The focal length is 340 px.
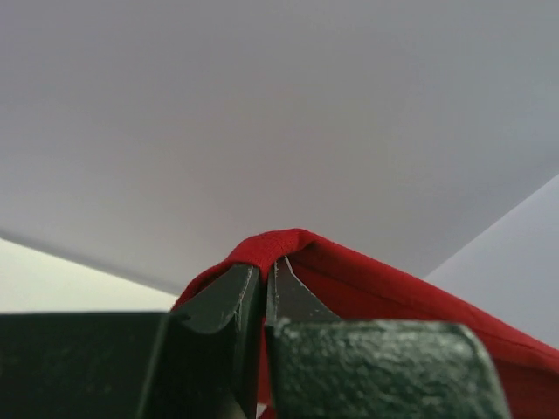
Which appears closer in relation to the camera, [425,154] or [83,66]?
[83,66]

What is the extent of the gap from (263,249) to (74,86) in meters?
0.543

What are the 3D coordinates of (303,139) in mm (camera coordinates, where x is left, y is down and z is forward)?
(-49, -141, 656)

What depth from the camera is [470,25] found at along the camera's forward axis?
1.940ft

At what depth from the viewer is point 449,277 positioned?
3.188 feet

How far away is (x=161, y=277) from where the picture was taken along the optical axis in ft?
2.603

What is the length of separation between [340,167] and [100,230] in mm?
504

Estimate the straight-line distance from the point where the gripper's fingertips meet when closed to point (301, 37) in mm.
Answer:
498

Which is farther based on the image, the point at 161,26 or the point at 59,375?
the point at 161,26

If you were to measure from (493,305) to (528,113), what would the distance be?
0.466m

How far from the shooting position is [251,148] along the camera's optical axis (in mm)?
646

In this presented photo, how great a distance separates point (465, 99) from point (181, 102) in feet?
1.800

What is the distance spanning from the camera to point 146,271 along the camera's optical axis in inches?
30.52

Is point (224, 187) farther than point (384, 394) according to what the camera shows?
Yes

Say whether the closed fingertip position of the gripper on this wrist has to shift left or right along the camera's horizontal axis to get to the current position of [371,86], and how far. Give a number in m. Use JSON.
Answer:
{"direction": "right", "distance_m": 0.175}

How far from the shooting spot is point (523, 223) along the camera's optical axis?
0.884 meters

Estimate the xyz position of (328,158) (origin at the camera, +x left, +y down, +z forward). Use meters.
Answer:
(-0.103, -0.111, 0.694)

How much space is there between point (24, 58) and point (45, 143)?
0.438 feet

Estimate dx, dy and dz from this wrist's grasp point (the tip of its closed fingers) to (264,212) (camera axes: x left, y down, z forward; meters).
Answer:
(0.024, -0.019, 0.595)

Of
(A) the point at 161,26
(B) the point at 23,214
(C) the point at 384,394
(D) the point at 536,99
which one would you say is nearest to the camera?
(C) the point at 384,394

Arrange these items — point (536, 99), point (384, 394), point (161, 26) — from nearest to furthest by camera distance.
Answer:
point (384, 394)
point (161, 26)
point (536, 99)

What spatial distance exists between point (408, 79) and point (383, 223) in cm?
34.5

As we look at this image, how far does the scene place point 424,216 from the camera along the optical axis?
0.859 m

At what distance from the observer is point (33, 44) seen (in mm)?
481

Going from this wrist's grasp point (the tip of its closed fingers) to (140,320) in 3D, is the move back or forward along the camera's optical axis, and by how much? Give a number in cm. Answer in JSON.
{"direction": "back", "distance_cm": 11.6}

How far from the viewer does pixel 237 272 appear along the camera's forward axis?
0.107m

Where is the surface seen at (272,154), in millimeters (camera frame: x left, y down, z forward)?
(9, -114, 662)
